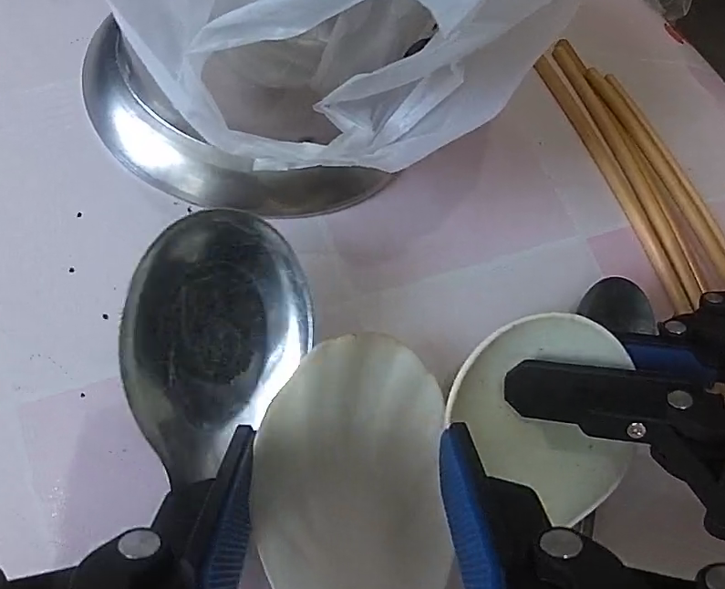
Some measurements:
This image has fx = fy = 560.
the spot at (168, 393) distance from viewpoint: 11.9 cm
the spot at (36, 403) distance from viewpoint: 12.1 cm
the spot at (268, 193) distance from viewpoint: 16.0 cm
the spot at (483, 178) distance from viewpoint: 19.9 cm
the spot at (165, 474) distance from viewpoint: 12.6 cm
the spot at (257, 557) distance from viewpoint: 12.4 cm
